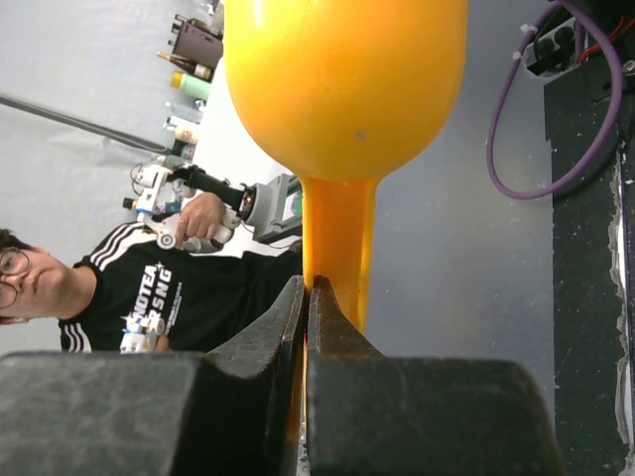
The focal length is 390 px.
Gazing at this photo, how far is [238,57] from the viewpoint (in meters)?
0.082

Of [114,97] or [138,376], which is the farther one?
[114,97]

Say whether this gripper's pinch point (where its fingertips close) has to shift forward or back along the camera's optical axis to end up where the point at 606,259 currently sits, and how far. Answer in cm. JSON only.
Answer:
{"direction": "forward", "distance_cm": 15.8}

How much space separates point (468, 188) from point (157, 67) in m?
2.441

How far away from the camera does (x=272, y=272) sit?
112.4cm

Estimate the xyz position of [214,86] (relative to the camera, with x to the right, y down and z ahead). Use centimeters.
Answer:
(-63.4, -86.0, 223.4)

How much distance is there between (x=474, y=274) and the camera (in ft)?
1.377

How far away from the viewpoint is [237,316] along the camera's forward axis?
42.42 inches

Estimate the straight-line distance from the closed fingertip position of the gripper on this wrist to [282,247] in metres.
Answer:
1.072

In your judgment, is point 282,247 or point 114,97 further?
point 114,97

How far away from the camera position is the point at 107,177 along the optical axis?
88.73 inches

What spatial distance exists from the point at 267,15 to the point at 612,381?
1.110ft

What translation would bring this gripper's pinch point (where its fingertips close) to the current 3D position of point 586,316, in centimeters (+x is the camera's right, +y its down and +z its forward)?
(21.5, 4.6, 15.9)

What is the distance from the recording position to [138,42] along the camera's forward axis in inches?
91.88

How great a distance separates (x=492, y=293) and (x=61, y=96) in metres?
2.545

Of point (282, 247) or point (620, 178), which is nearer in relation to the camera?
point (620, 178)

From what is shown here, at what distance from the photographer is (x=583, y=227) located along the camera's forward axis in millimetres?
329

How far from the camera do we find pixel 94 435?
0.030m

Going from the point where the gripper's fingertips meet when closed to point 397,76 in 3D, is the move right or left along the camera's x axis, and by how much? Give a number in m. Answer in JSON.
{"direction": "right", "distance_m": 0.020}

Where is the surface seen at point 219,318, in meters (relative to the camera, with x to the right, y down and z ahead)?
(-0.284, 0.223, 1.052)

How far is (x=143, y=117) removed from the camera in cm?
231.7

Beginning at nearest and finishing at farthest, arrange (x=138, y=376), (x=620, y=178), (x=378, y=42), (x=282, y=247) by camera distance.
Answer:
1. (x=138, y=376)
2. (x=378, y=42)
3. (x=620, y=178)
4. (x=282, y=247)

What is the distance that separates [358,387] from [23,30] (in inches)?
113.30

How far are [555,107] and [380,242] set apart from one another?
0.288 meters

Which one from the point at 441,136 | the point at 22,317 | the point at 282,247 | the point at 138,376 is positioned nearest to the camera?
the point at 138,376

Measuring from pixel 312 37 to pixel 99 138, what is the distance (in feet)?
8.460

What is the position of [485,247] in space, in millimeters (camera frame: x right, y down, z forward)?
(172, 12, 415)
